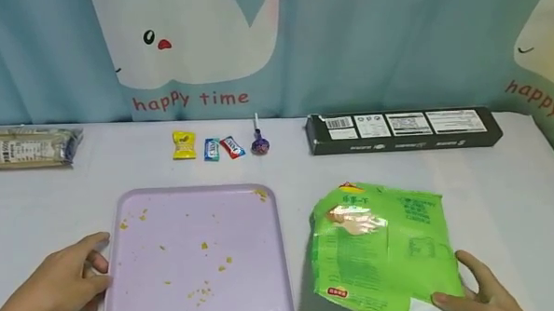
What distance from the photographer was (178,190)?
2.018ft

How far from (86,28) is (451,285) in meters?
0.539

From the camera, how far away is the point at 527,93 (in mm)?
777

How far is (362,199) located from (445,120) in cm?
22.9

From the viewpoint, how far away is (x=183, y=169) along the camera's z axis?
2.113 feet

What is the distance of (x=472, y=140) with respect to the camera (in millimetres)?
700

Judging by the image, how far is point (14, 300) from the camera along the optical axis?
0.388 meters

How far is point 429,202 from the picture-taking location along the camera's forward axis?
24.02 inches

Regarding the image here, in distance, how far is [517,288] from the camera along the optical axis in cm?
54.3

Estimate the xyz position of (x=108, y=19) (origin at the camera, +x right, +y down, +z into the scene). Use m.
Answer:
(-0.202, -0.181, 0.524)

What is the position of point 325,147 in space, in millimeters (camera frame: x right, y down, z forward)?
(70, -12, 666)

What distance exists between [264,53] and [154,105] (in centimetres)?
18.8

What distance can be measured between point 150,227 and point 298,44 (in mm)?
340

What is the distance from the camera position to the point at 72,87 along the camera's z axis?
2.049ft

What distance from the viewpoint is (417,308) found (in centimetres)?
47.0

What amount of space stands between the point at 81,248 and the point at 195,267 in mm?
140

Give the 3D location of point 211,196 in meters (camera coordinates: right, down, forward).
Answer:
(-0.092, 0.064, 0.612)

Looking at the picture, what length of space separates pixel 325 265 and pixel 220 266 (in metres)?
0.131
